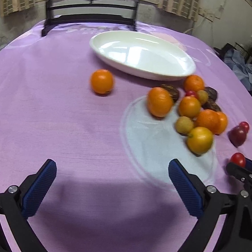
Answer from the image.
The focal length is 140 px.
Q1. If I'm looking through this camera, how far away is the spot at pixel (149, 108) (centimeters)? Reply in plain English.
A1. From where the picture was taken, the spot at pixel (149, 108) is about 19.5cm away.

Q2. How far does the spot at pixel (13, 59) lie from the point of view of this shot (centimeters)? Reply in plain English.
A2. The camera is separated from the spot at pixel (13, 59) by 23.3cm.

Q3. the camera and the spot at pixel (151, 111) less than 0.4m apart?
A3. Yes

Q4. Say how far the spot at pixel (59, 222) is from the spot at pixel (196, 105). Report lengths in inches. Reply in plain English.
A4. The segment joining the spot at pixel (59, 222) and the spot at pixel (196, 105) has a length of 9.4in.

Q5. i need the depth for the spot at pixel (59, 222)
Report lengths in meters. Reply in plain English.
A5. From the viewpoint of this photo, the spot at pixel (59, 222) is 0.101m away.

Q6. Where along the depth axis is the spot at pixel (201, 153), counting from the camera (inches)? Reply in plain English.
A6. The camera sees the spot at pixel (201, 153) at a depth of 6.5in.

